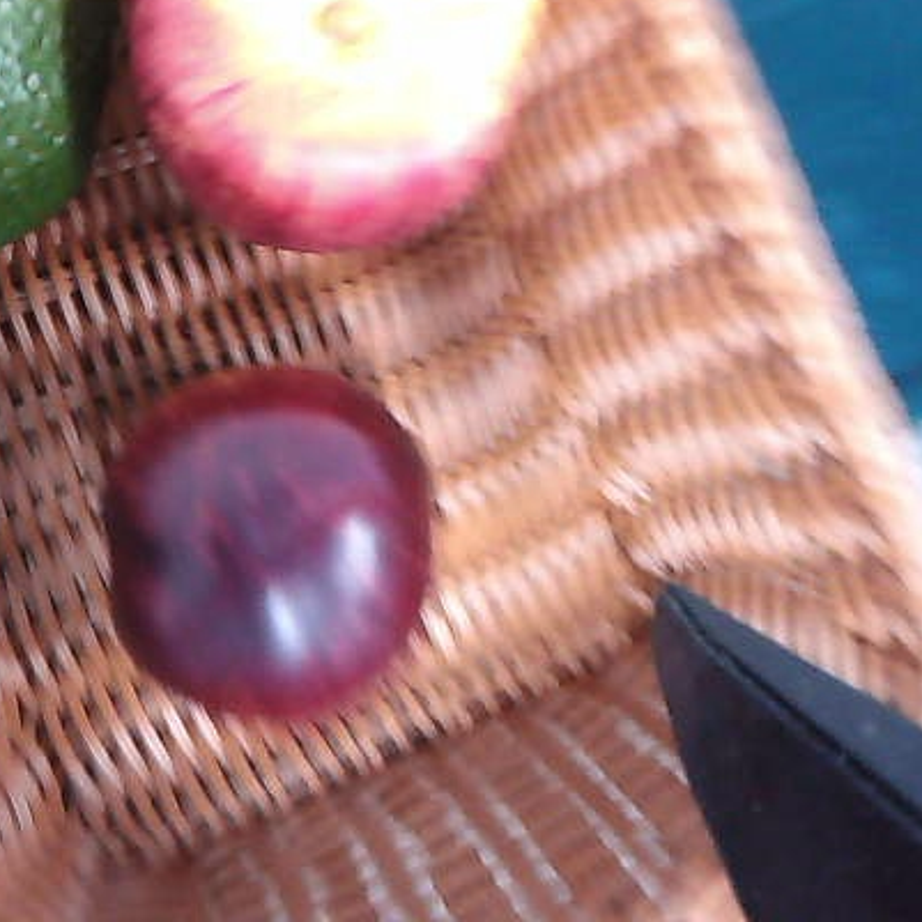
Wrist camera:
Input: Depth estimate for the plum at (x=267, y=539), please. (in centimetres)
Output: approx. 15.7 centimetres
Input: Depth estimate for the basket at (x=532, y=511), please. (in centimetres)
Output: approx. 22.7 centimetres
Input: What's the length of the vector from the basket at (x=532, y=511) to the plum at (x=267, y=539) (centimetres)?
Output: approx. 8.9 centimetres
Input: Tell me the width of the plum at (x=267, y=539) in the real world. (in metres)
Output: approx. 0.053 metres
